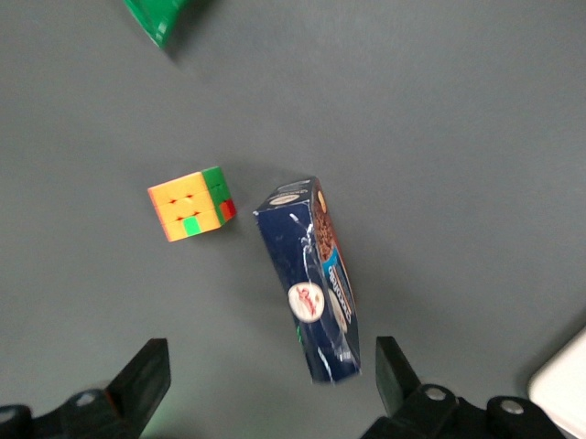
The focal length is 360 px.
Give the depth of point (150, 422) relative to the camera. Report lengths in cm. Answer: 32.0 cm
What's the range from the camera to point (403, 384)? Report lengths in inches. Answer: 4.4 in
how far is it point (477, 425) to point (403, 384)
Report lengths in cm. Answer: 2.2 cm
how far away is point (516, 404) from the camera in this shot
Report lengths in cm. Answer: 9.4 cm
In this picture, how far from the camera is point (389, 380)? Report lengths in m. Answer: 0.123 m
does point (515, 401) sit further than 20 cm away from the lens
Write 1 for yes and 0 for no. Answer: 0
